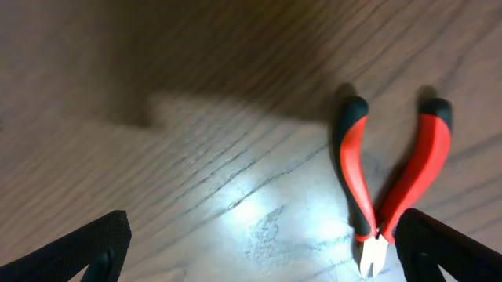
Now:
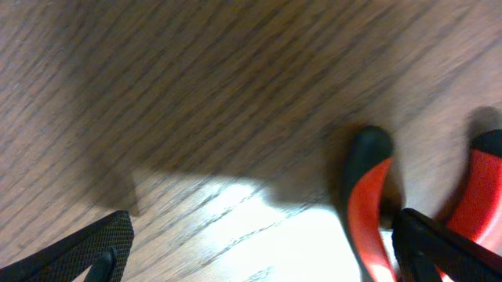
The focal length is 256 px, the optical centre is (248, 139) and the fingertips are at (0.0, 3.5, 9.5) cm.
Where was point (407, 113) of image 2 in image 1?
[377, 90]
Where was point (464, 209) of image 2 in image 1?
[416, 157]
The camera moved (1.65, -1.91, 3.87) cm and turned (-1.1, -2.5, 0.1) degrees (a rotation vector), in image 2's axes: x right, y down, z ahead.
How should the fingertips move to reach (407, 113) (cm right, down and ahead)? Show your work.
In image 1: (377, 90)
Lens distortion: small
Corrected for the turn = (377, 90) rotated by (1.1, 2.5, -0.1) degrees = (392, 83)
Parallax in y = 83 - 113 = -30 px
Pixels from centre = 83 - 139 = -56 px
Depth = (focal length * move down - pixels from centre * move ahead) / parallax = (256 * (-1.91) - (-56) * 3.87) / (-30) = (-488.96 - (-216.72)) / (-30) = -272.24 / (-30) = 9.1 cm
Right of the camera = (x - centre x) * depth / focal length = (407 - 248) * 9.1 / 256 = 5.7 cm
Down from the camera = (y - centre y) * depth / focal length = (113 - 139) * 9.1 / 256 = -0.9 cm
From the fingertips = (right, down, depth) - fingertips = (5.7, -0.9, 9.1) - (0.0, 3.5, 9.5) = (5.7, -4.4, -0.4) cm
If I closed now, would that point be between the fingertips? no
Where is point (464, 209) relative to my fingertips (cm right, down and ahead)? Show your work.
In image 1: (416, 157)
Lens distortion: small
Corrected for the turn = (416, 157) rotated by (1.1, 2.5, -0.1) degrees = (432, 152)
Parallax in y = 152 - 209 = -57 px
Pixels from centre = 152 - 139 = 13 px
Depth = (focal length * move down - pixels from centre * move ahead) / parallax = (256 * (-1.91) - 13 * 3.87) / (-57) = (-488.96 - 50.31) / (-57) = -539.27 / (-57) = 9.5 cm
Right of the camera = (x - centre x) * depth / focal length = (464 - 248) * 9.5 / 256 = 8.0 cm
Down from the camera = (y - centre y) * depth / focal length = (209 - 139) * 9.5 / 256 = 2.6 cm
From the fingertips = (right, down, depth) - fingertips = (8.0, 2.6, 9.5) - (0.0, 3.5, 9.5) = (8.0, -0.9, 0.0) cm
If I closed now, would that point be between the fingertips? no
